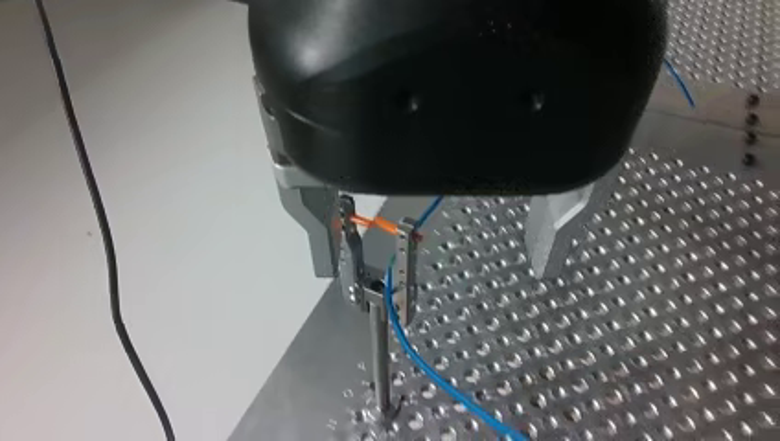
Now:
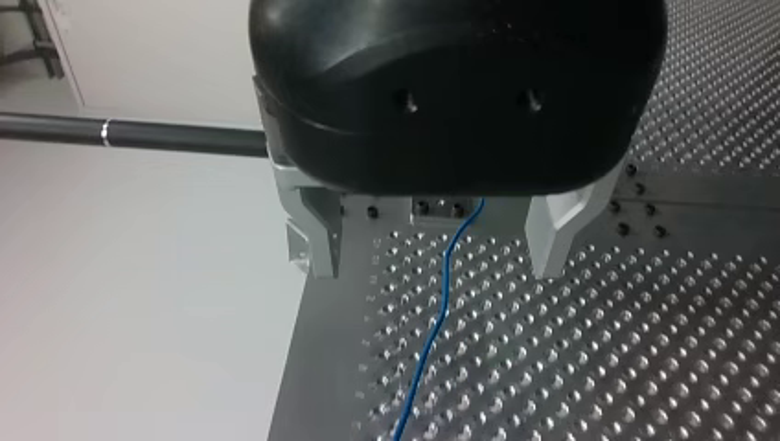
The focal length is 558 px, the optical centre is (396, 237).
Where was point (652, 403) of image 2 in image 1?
[698, 307]
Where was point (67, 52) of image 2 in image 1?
out of view
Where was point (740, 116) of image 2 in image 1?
out of view
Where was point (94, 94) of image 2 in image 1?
out of view
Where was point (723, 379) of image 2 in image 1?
out of view
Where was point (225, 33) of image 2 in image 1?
out of view
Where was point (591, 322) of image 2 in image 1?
[671, 230]
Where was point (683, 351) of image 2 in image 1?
[756, 276]
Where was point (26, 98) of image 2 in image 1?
out of view
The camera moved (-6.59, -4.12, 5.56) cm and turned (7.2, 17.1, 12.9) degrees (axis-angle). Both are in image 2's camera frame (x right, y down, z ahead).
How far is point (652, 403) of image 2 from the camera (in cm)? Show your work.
Same point in image 1: (698, 307)
Lens distortion: small
Corrected for the turn = (698, 307) rotated by (-7.2, -17.1, -12.9) degrees = (526, 322)
Shift in x = 526 - 652 = -126 px
Pixels from centre = 526 - 396 = 130 px
Depth = (focal length * move right - pixels from centre * move ahead) / shift = (558 * (-6.59) - 130 * 5.56) / (-126) = (-3677.22 - 722.8) / (-126) = -4400.02 / (-126) = 34.9 cm
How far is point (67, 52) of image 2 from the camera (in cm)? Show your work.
Same point in image 1: out of view, so can't triangulate
Estimated depth: about 169.1 cm
